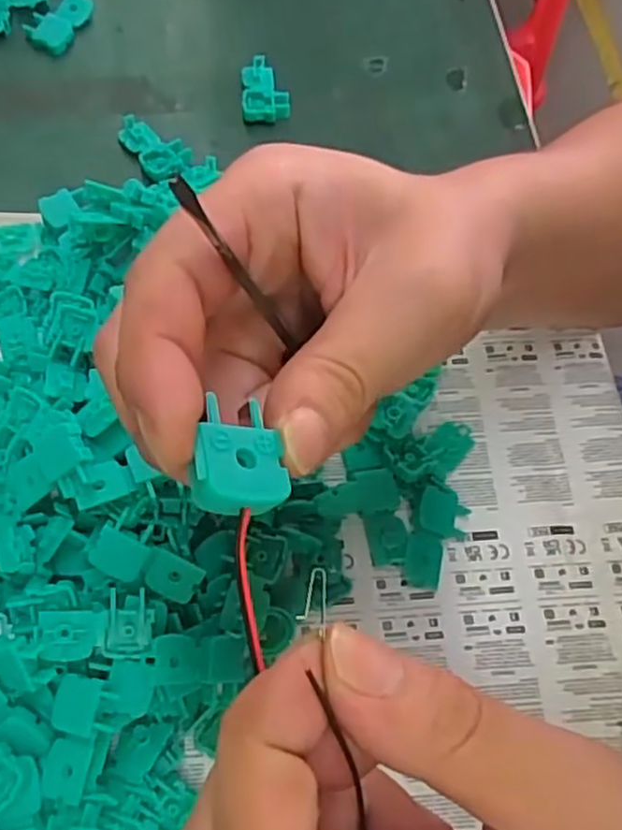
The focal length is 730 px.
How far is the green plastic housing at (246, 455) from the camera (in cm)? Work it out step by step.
Endpoints: (215, 395), (215, 514)
Actual size ≈ 2.6 cm
Size in the image = 514 − 395 = 119 px
Distance from the camera = focal length × actual size ÷ size in the image = 730 × 2.6 ÷ 119 = 15.9 cm
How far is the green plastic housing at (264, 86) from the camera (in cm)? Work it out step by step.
Endpoints: (261, 54), (261, 125)
Actual size ≈ 4.1 cm
Size in the image = 125 − 54 = 71 px
Distance from the camera = focal length × actual size ÷ size in the image = 730 × 4.1 ÷ 71 = 42.2 cm
